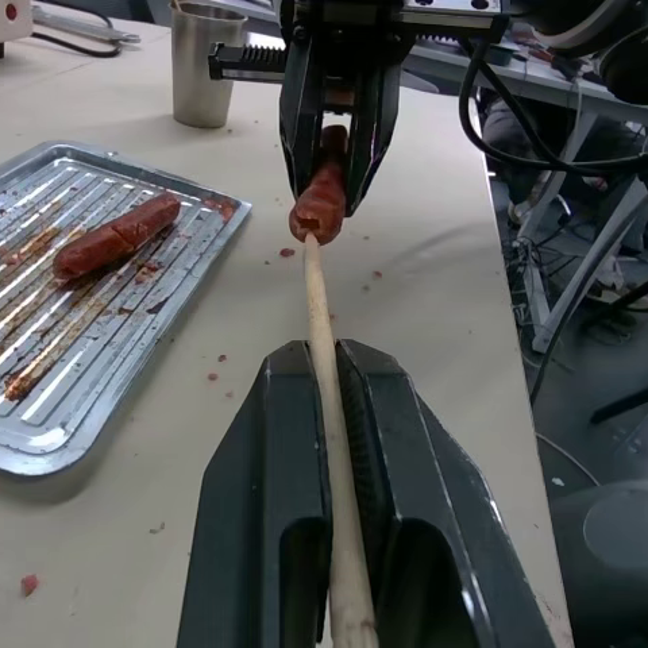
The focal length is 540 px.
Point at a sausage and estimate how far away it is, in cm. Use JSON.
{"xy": [115, 239], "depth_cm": 26.8}
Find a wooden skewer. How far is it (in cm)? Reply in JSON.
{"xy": [353, 613], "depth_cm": 6.1}
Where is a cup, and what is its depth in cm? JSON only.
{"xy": [201, 100], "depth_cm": 45.8}
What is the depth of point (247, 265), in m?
0.291
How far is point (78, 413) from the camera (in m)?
0.189
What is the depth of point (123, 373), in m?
0.204
